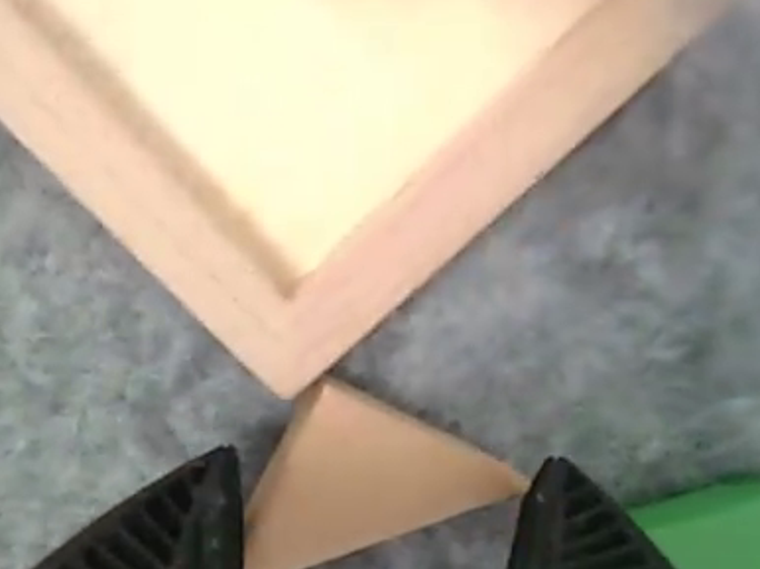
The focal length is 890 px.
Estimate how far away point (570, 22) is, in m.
0.117
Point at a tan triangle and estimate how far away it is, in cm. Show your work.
Position in the image: (355, 473)
Edges: (332, 379), (388, 539)
Size in pixels = sqrt((388 - 332)^2 + (539 - 379)^2) = 170 px
True size ≈ 2.5 cm
Distance from the camera = focal length * true size / size in pixels = 890 * 2.5 / 170 = 13.1 cm
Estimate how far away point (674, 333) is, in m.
0.131
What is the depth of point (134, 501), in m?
0.109
